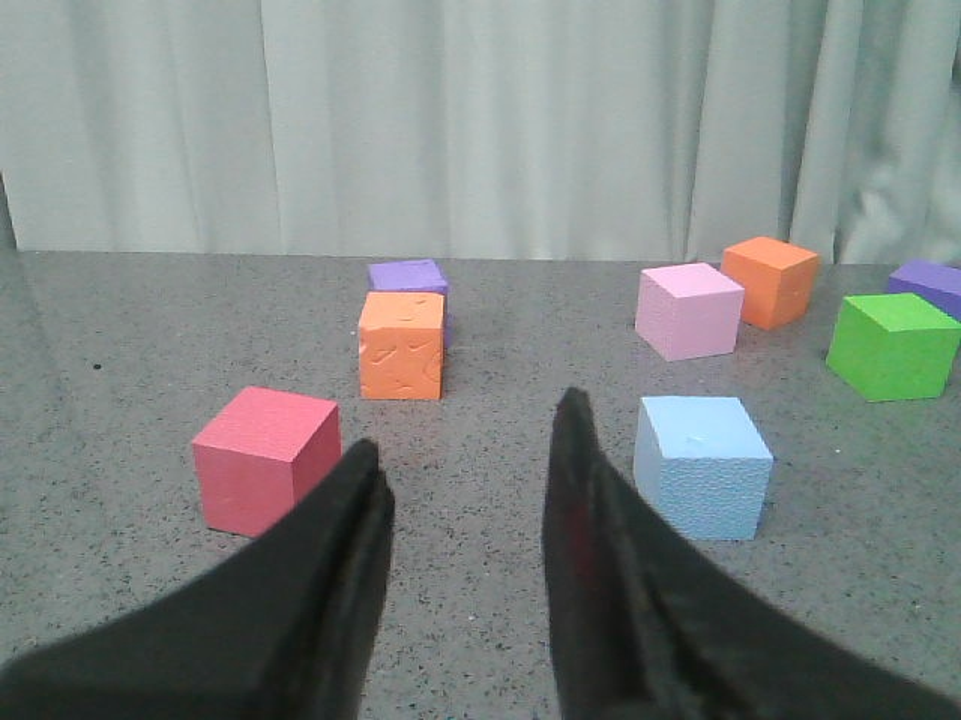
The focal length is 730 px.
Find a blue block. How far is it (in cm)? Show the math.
Location: (701, 458)
Endpoints: (701, 539), (705, 398)
Apparent size = sqrt((705 - 701)^2 + (539 - 398)^2) = 141 px
Physical size ≈ 8.3 cm
Depth = focal length * physical size / apparent size = 730 * 8.3 / 141 = 43.0 cm
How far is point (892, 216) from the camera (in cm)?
79.4
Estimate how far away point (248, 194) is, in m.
0.79
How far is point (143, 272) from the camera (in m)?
0.77
